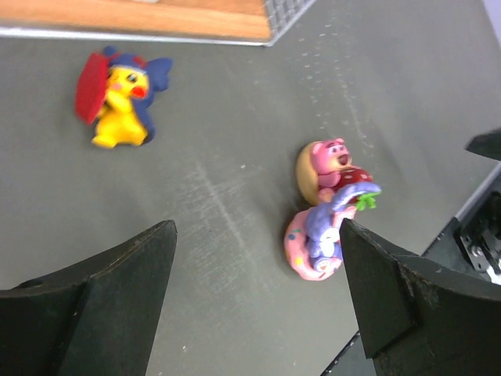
Prompt: Please say if the toy located at (117, 85) is on the left or right of the tool.
Response: Left.

Prompt: left or right for the purple bunny
Response: Right.

Prompt: How far forward along the gripper's axis does the toy located at (117, 85) sit relative to the gripper's fingertips?
Response: 8.3 cm.

Prompt: Suppose you drive the end effector forward by 2 cm. Would you still come up short of the purple bunny? Write 1 for yes and 0 for no.
Response: 1

